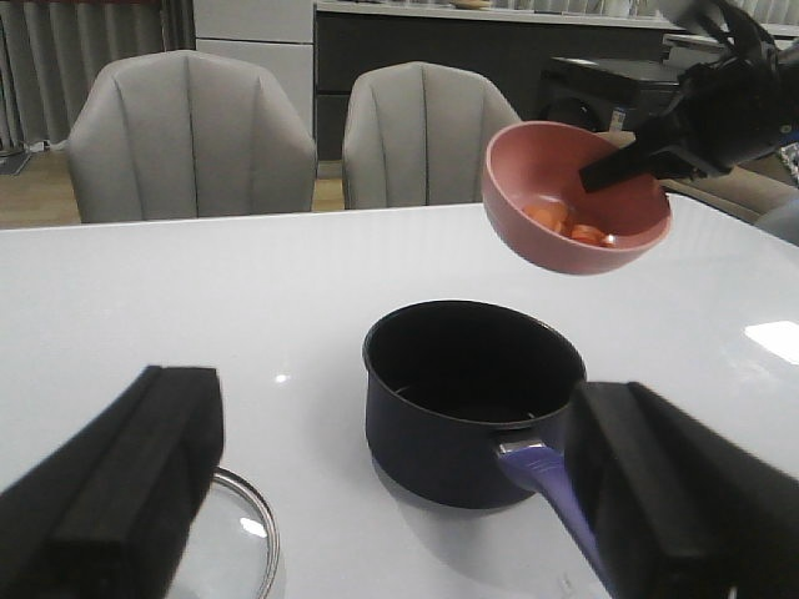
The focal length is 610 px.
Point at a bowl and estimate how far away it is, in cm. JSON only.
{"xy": [537, 159], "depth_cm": 46.8}
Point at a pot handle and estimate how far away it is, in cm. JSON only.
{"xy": [533, 467], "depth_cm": 36.7}
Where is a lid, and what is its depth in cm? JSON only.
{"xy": [229, 562], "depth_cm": 39.9}
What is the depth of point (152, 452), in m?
0.08
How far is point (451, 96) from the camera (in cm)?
145.3
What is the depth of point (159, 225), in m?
0.87
